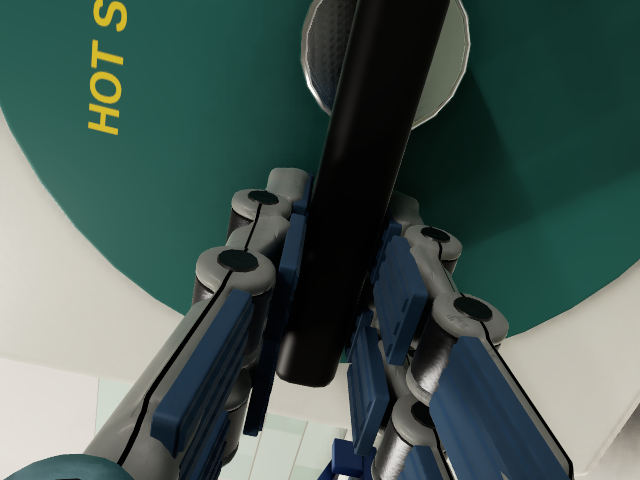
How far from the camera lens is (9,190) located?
0.183 meters

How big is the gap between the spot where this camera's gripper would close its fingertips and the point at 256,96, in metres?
0.063

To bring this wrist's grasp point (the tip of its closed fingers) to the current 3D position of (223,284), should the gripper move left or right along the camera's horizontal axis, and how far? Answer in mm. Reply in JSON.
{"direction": "left", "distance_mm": 19}

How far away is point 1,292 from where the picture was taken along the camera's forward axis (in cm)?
20.2

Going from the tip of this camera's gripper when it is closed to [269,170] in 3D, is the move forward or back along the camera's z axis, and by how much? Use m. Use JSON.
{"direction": "forward", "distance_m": 0.026}

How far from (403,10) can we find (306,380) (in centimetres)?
10.5

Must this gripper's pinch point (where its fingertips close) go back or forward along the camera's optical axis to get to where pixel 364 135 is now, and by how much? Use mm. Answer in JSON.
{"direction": "back", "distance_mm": 28}

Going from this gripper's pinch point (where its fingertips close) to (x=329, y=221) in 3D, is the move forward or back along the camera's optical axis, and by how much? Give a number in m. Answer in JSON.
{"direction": "back", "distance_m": 0.018}

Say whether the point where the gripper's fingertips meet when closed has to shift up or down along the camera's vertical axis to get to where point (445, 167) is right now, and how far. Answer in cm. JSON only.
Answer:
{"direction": "up", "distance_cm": 3.5}

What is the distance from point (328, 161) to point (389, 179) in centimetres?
1.6

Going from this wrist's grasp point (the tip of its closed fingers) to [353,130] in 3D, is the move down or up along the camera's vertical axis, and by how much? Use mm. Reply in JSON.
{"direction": "up", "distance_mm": 37}

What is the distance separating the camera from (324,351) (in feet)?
0.488

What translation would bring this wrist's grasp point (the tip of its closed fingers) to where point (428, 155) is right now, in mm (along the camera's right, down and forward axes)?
(34, -39, 22)

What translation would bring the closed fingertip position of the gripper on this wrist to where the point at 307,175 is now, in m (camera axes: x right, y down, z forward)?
(-0.006, -0.030, 0.002)

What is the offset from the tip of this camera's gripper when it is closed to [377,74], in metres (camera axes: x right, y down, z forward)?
(0.011, -0.048, -0.034)

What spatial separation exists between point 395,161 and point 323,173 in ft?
0.059

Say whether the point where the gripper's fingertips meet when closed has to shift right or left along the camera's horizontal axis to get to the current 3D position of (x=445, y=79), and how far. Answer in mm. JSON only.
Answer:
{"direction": "right", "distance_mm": 30}

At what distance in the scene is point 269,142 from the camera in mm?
170

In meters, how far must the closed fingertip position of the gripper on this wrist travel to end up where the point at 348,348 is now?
0.022

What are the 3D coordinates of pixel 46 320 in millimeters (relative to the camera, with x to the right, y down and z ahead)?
(-112, 33, 208)
